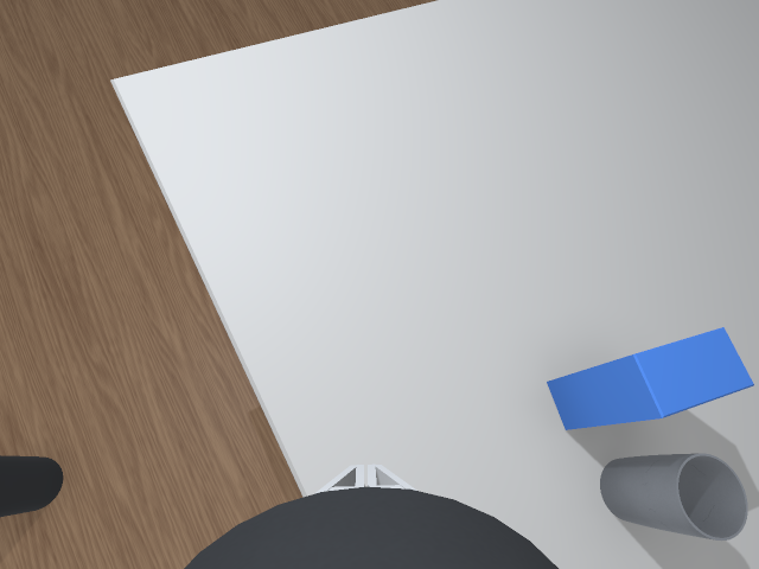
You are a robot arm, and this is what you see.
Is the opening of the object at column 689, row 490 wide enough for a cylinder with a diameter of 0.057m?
no

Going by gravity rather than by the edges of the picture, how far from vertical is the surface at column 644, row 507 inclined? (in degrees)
1 degree

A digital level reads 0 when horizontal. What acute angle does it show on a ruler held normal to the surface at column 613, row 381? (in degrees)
0 degrees

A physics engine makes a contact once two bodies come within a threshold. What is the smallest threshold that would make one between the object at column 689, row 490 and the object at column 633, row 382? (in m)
0.022m

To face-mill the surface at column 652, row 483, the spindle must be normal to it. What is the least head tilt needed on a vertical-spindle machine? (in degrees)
89 degrees

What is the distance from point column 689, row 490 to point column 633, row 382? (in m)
0.085m

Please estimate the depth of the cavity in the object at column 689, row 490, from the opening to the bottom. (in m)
0.056m

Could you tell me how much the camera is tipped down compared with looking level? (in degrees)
67 degrees

